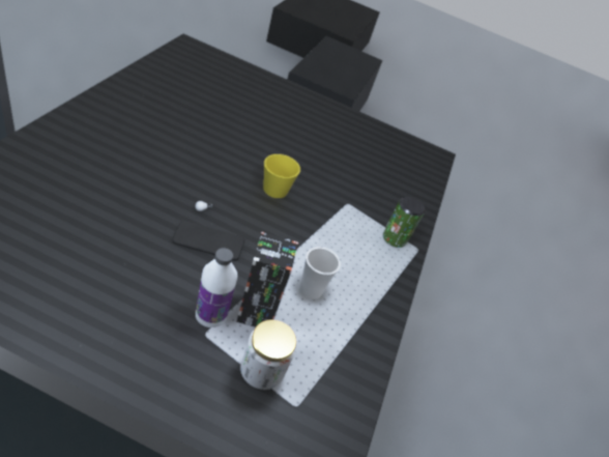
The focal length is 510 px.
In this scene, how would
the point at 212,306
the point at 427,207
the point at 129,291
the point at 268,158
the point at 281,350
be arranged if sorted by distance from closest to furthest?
the point at 281,350, the point at 212,306, the point at 129,291, the point at 268,158, the point at 427,207

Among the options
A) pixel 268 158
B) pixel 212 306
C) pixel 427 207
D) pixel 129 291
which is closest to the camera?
pixel 212 306

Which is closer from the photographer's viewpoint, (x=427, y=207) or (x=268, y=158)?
(x=268, y=158)

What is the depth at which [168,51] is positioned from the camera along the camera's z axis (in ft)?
5.535

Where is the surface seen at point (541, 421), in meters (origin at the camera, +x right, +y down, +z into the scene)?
(0.898, 0.731, 1.923)

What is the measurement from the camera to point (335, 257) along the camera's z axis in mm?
1075

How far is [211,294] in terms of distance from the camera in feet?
3.024

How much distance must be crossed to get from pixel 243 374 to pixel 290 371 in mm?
95

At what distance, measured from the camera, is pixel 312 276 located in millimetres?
1044

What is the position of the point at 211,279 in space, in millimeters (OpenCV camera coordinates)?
(-164, 90, 904)

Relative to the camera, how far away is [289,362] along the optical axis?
0.886m

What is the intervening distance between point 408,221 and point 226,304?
0.504 meters

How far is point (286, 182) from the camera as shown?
1.267 metres

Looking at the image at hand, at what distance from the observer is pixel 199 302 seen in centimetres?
96.3

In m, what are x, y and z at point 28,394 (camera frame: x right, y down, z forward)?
(-0.298, 0.179, 0.551)

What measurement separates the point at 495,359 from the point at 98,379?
1.682 meters

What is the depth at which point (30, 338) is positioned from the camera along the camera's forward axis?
2.919 ft

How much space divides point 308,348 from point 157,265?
357mm

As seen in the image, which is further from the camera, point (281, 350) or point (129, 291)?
point (129, 291)

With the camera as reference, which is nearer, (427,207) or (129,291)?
(129,291)

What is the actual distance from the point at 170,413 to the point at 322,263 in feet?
1.413

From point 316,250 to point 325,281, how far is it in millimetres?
70

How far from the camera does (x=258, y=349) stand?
0.859 meters
